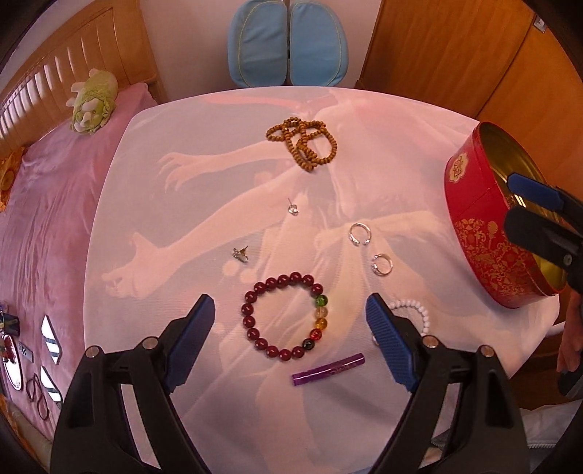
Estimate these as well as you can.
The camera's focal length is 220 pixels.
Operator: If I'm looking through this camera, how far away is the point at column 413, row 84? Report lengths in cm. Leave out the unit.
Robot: 61.8
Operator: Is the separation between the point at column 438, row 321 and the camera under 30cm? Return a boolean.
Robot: True
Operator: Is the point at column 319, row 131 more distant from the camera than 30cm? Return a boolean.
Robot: False
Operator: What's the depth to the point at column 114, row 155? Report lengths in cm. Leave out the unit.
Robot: 22.8
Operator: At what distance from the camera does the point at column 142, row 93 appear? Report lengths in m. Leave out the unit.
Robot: 0.628
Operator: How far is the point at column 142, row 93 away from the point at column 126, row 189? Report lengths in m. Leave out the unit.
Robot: 0.809
